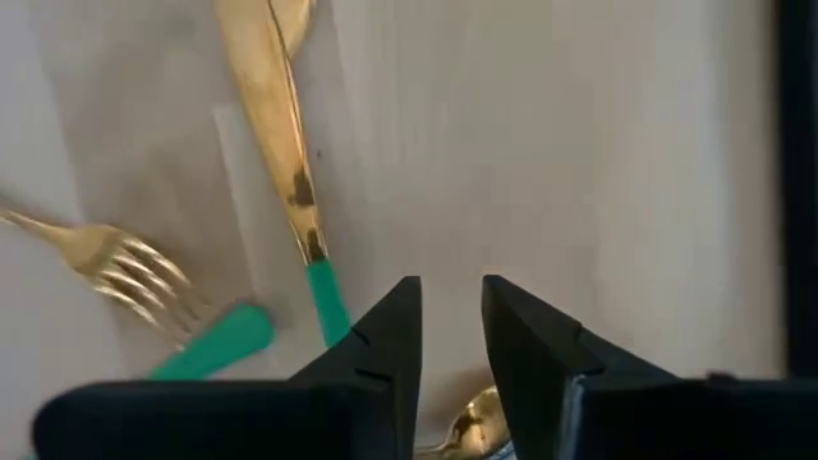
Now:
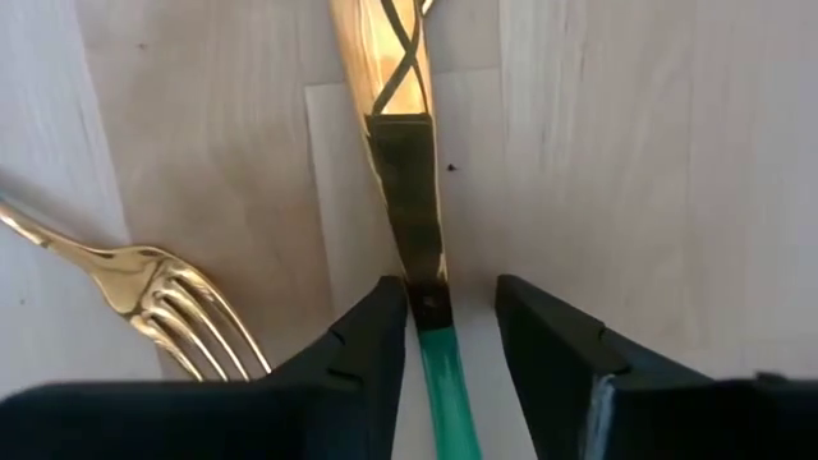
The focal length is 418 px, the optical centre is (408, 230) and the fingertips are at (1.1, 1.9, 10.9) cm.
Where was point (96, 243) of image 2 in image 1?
[61, 223]
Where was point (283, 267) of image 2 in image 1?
[206, 236]
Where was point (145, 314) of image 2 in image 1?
[100, 274]
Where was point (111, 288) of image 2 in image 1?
[73, 256]
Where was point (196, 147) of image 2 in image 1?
[136, 153]
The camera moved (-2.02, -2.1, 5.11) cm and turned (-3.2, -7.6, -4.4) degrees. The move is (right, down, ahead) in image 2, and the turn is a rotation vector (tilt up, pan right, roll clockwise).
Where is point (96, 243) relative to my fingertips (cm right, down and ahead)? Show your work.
In image 1: (61, 223)
Lens distortion: small
Without the rotation = (61, 223) rotated by (3.2, 7.6, 4.4) degrees = (147, 179)
Parallax in y = 179 − 243 = -64 px
Pixels from centre = 179 − 230 = -51 px
Depth = (focal length × move down − pixels from centre × move ahead) / parallax = (418 × (-2.1) − (-51) × 5.11) / (-64) = (-877.8 − (-260.61)) / (-64) = -617.19 / (-64) = 9.6 cm
Right of the camera = (x − centre x) × depth / focal length = (96 − 408) × 9.6 / 418 = -7.2 cm
Down from the camera = (y − centre y) × depth / focal length = (243 − 230) × 9.6 / 418 = 0.3 cm
From the fingertips = (right, down, depth) − fingertips = (-7.2, 0.3, 9.6) − (1.1, 1.9, 10.9) = (-8.3, -1.6, -1.3) cm
Between the fingers? no
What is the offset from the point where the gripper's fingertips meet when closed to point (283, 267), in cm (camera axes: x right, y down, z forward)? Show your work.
In image 1: (206, 236)
Lens distortion: small
Without the rotation = (206, 236) rotated by (3.2, 7.6, 4.4) degrees = (271, 200)
Parallax in y = 200 − 267 = -67 px
Pixels from centre = 200 − 230 = -30 px
Depth = (focal length × move down − pixels from centre × move ahead) / parallax = (418 × (-2.1) − (-30) × 5.11) / (-67) = (-877.8 − (-153.3)) / (-67) = -724.5 / (-67) = 10.8 cm
Right of the camera = (x − centre x) × depth / focal length = (283 − 408) × 10.8 / 418 = -3.2 cm
Down from the camera = (y − centre y) × depth / focal length = (267 − 230) × 10.8 / 418 = 1.0 cm
From the fingertips = (right, down, depth) − fingertips = (-3.2, 1.0, 10.8) − (1.1, 1.9, 10.9) = (-4.3, -0.9, -0.1) cm
Between the fingers? maybe
